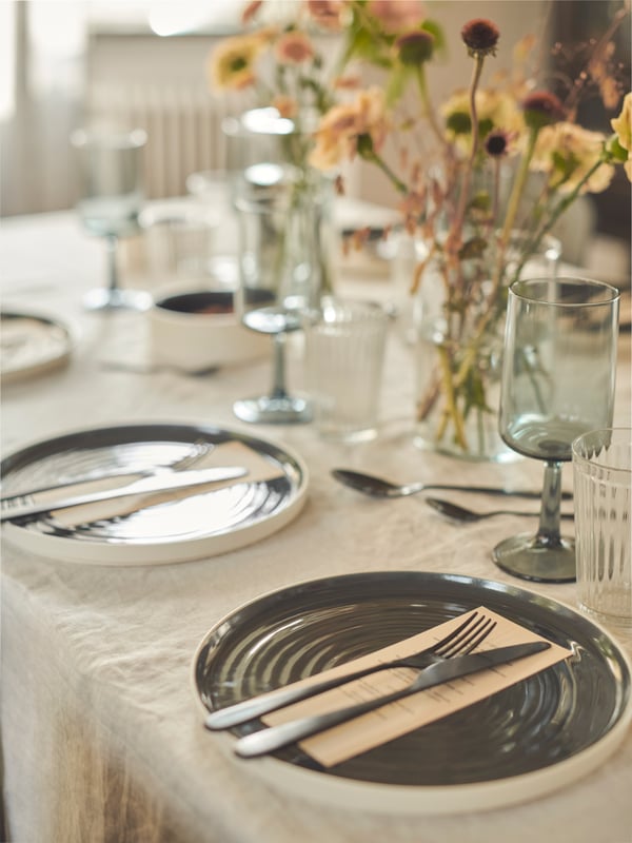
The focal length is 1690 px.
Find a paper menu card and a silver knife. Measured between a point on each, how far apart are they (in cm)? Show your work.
Paper menu card: pixel (416, 703), depth: about 91.6 cm
Silver knife: pixel (420, 682), depth: about 92.8 cm
Gap in the image plane: about 1.0 cm
Depth gap = 92.8 - 91.6 = 1.2 cm
Total distance = sqrt(gap in the image plane^2 + depth gap^2) = sqrt(1.0^2 + 1.2^2) = 1.6 cm
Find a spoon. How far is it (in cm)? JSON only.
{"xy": [416, 487], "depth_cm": 123.9}
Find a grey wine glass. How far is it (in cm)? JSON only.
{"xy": [554, 399], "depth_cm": 114.3}
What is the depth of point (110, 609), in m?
1.054
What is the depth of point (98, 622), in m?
1.039
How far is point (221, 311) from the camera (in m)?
1.638
